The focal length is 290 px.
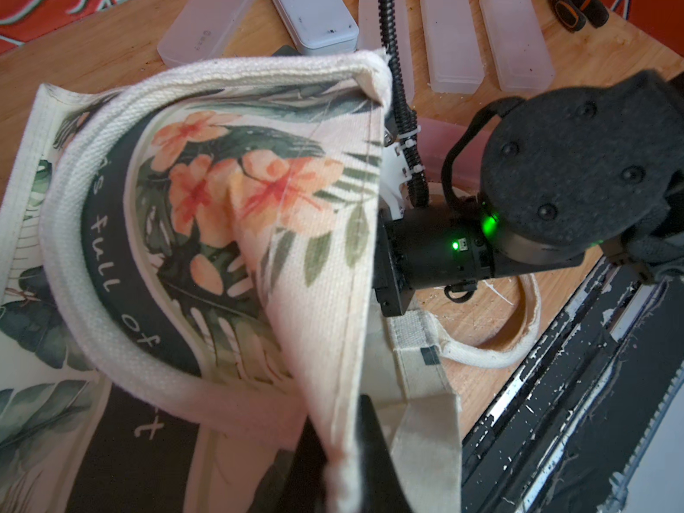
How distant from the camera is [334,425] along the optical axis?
0.072 metres

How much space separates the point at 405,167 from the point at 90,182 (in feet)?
0.645

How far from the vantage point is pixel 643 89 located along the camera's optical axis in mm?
107

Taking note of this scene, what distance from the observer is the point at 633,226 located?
0.403 feet

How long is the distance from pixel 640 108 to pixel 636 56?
57.0cm

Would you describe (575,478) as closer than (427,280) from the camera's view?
No

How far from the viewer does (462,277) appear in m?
0.188

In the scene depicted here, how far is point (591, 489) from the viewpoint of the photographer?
0.278m

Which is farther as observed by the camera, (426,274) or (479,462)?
(479,462)

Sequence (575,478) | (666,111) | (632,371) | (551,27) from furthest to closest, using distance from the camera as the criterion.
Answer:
(551,27)
(632,371)
(575,478)
(666,111)

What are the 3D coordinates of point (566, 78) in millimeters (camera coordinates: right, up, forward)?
(341, 254, 439)

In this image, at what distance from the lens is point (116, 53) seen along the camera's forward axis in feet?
1.301

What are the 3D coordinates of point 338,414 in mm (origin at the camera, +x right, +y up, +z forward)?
(-1, -37, 73)

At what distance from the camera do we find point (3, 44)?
391mm

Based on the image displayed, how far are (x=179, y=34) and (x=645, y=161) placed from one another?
51.8cm

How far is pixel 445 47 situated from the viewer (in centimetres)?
41.4

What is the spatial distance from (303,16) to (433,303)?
404 mm
